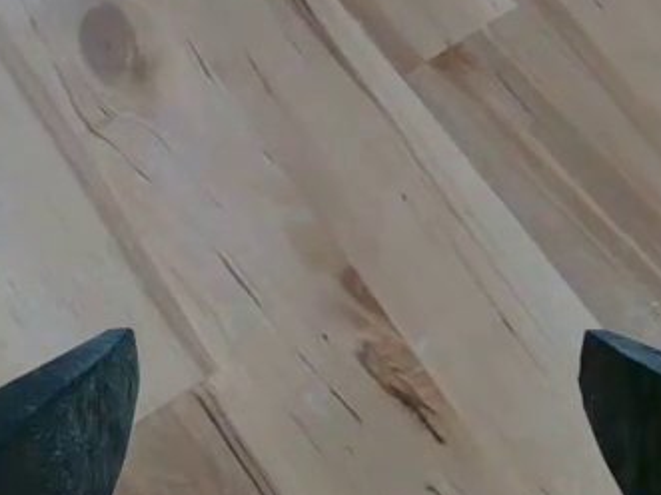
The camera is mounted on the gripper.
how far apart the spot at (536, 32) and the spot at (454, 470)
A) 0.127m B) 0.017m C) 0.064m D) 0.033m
A) 0.127m
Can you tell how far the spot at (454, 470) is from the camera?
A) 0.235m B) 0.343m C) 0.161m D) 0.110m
C) 0.161m
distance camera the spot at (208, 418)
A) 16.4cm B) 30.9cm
A) 16.4cm
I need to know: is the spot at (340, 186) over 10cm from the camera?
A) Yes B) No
A) Yes
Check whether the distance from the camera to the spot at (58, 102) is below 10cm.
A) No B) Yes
A) No
